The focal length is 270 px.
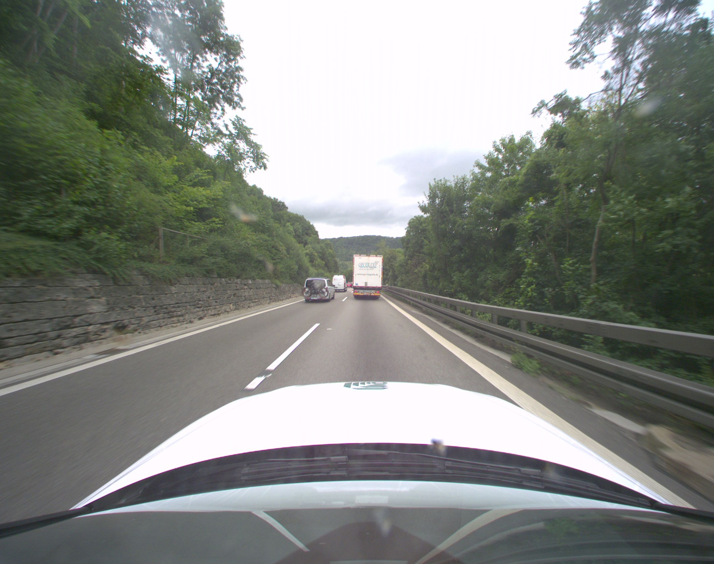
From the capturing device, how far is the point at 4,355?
15.5ft

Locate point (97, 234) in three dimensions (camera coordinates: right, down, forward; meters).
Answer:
(-6.85, -1.17, 6.91)

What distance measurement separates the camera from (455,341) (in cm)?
685

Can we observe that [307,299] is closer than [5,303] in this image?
No

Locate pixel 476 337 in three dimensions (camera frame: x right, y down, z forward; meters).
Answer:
(3.26, 1.59, 7.58)

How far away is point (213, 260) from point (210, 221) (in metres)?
3.55

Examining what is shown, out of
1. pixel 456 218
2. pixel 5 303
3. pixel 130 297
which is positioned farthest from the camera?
pixel 456 218

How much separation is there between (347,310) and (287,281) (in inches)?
468

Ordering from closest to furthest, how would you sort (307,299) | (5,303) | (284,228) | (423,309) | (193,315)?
1. (5,303)
2. (193,315)
3. (423,309)
4. (307,299)
5. (284,228)

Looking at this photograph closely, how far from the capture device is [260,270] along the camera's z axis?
62.6 ft

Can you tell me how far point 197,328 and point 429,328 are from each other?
7.86 m

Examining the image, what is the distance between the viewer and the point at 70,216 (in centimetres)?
658

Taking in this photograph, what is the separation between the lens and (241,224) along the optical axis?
17630 mm

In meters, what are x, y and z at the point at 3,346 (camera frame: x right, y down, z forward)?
(-6.32, 1.15, 4.71)

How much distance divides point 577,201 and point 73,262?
16.7 m

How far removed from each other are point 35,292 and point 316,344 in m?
5.80

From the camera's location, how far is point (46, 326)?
544 cm

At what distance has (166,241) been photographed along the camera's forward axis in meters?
10.3

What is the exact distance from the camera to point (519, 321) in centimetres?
570

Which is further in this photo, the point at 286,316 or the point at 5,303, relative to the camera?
the point at 286,316

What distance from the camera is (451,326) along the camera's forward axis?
9608 mm

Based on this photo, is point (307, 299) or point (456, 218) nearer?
point (307, 299)

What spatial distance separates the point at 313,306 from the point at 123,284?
9957 mm
